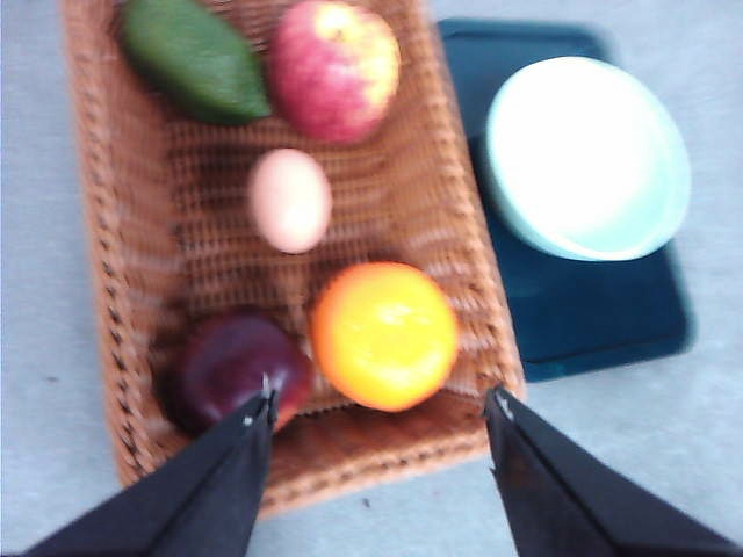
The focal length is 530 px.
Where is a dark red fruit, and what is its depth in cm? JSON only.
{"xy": [236, 347], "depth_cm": 24.0}
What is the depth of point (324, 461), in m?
0.251
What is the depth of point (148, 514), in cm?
7.7
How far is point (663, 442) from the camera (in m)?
0.375
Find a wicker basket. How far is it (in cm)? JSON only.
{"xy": [179, 255], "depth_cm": 29.7}
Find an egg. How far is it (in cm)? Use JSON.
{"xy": [290, 197], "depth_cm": 28.3}
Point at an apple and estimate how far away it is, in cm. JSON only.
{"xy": [333, 52], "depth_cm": 27.6}
